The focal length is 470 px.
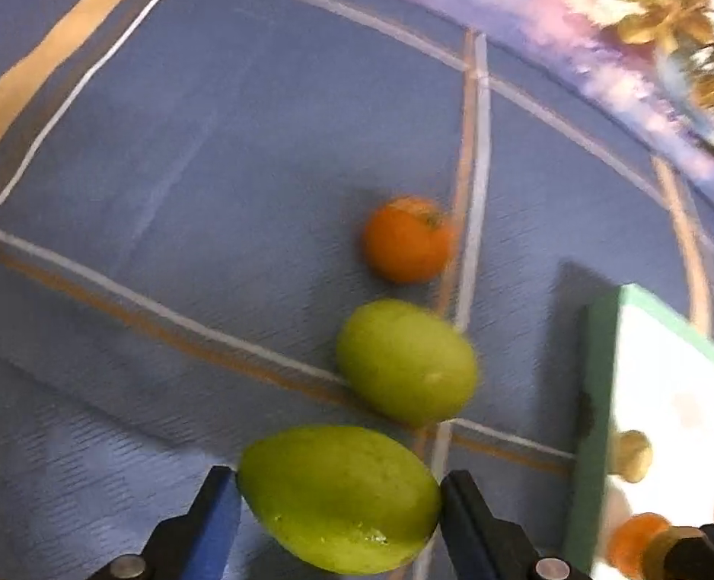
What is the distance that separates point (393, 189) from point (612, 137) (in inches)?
9.41

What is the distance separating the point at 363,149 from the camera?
0.218 metres

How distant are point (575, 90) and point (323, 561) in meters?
0.389

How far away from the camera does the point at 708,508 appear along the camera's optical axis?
8.76 inches

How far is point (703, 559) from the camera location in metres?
0.094

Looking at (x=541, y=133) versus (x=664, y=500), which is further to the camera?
(x=541, y=133)

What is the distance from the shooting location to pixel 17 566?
10.3 centimetres

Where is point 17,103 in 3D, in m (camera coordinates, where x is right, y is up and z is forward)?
(-0.156, 0.095, 0.164)

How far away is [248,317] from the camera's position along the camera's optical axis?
16.7 centimetres

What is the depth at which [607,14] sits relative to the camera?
28.2cm

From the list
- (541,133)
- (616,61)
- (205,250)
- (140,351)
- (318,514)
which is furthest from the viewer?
(616,61)

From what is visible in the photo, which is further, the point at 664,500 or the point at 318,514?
the point at 664,500

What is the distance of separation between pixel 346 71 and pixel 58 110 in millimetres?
149

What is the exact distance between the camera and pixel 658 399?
23.3 cm

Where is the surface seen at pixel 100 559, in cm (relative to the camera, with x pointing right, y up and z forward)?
(-8.4, -8.5, 11.6)

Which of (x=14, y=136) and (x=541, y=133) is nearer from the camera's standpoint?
(x=14, y=136)

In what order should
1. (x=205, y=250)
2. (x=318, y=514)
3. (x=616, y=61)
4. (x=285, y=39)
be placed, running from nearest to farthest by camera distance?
(x=318, y=514) < (x=205, y=250) < (x=285, y=39) < (x=616, y=61)

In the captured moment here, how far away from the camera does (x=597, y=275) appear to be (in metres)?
0.248

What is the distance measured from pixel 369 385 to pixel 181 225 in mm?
94

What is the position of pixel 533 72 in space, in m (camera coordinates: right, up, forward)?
(0.138, 0.174, 0.322)

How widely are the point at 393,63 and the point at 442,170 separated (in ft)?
0.266

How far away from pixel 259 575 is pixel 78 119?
0.201 m

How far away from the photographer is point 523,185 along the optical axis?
25.1cm
